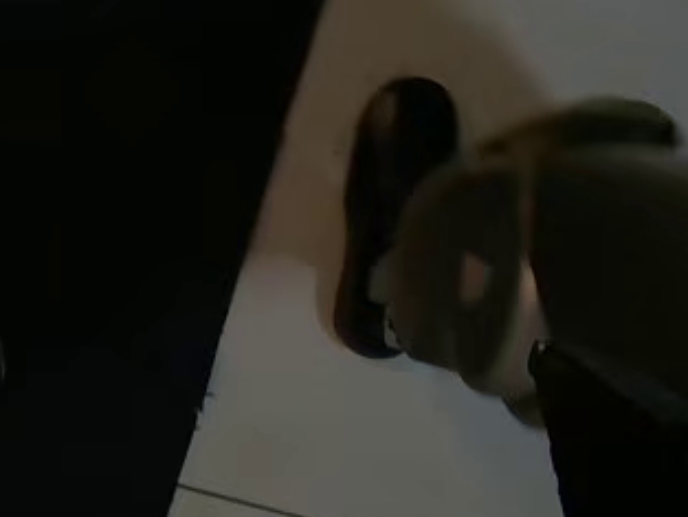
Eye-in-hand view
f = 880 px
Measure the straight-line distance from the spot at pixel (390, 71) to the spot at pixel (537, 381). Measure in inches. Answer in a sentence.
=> Measured point to point, the spot at pixel (390, 71) and the spot at pixel (537, 381) are 19.7in apart.
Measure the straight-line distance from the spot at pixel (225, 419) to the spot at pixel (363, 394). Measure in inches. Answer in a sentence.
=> Measured point to point, the spot at pixel (225, 419) and the spot at pixel (363, 394) are 4.0in apart.
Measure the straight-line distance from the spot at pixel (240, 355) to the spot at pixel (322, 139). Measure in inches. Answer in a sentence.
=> Measured point to point, the spot at pixel (240, 355) and the spot at pixel (322, 139) are 6.4in apart.
